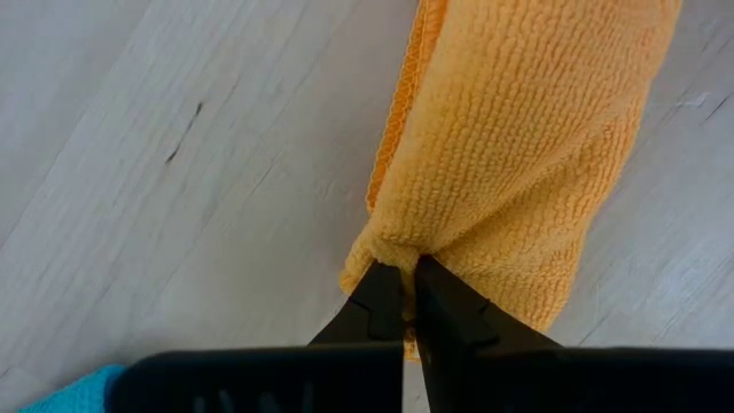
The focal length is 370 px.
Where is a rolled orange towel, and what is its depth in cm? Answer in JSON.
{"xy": [517, 149], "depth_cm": 9.5}
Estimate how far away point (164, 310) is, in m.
0.115
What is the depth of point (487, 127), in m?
0.092
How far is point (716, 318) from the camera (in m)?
0.124
